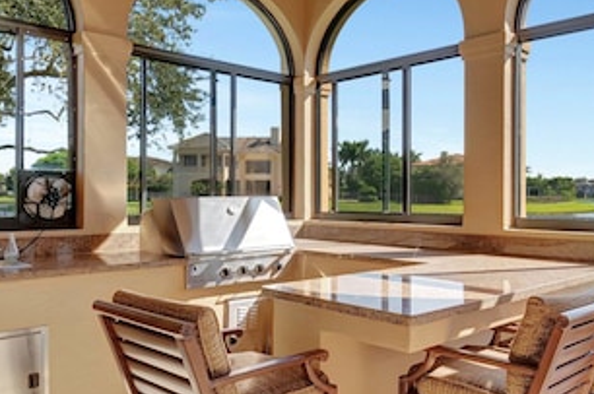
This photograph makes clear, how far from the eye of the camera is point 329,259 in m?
3.83

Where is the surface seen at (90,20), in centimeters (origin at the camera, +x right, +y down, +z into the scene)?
(-131, -113, 389)

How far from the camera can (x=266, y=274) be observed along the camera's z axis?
3937 millimetres

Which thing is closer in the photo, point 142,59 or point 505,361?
point 505,361

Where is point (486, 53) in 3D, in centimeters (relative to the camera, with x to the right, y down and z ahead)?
(124, -93, 375)

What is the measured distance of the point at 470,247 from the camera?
3826mm

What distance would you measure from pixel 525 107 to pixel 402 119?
39.5 inches

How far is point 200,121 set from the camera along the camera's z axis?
463cm

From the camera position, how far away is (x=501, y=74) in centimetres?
369

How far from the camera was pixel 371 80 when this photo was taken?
4.74m

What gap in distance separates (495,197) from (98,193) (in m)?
2.59

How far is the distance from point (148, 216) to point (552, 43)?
2805 millimetres

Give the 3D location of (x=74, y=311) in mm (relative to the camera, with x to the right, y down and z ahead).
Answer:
(-1166, 610, 3190)

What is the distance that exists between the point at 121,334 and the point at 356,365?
3.03 ft

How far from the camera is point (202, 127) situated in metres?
4.65

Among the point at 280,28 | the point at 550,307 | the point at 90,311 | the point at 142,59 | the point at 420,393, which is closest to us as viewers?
the point at 550,307

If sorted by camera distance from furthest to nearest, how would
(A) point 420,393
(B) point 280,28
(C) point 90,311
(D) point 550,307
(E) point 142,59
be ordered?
(B) point 280,28 > (E) point 142,59 > (C) point 90,311 > (A) point 420,393 > (D) point 550,307

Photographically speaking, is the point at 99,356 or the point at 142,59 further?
the point at 142,59

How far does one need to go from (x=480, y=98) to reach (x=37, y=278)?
2.83 m

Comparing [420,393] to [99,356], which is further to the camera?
[99,356]

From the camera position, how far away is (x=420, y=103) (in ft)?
14.4

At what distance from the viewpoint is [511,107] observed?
3.71 meters

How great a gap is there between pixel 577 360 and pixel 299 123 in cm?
370
